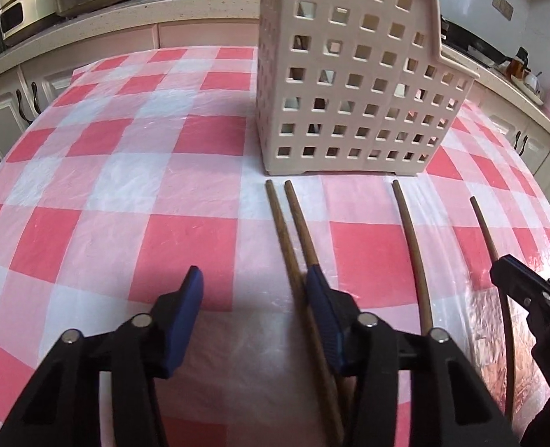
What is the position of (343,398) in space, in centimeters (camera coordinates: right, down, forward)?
(3.5, 8.6, 10.0)

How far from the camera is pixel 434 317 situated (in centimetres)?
12.8

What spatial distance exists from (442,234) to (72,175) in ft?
0.982

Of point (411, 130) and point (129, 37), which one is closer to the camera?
point (411, 130)

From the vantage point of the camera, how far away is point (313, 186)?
176 mm

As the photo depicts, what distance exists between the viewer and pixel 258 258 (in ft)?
0.460

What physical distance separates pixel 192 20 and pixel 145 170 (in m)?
0.324

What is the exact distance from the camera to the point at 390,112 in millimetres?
141

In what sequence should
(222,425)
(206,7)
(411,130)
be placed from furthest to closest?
(206,7)
(411,130)
(222,425)

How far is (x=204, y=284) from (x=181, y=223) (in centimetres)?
4.3

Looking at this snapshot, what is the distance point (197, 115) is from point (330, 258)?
6.86 inches

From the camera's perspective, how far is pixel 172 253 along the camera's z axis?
135 mm

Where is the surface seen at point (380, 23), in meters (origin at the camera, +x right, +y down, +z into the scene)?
(0.056, -0.098, 0.089)

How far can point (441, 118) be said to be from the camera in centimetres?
14.6

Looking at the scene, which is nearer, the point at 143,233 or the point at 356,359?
the point at 356,359

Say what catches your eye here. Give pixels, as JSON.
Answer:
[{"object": "white appliance", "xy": [26, 0]}]

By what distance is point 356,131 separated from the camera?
15.1 centimetres

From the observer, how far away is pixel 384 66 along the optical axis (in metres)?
0.112
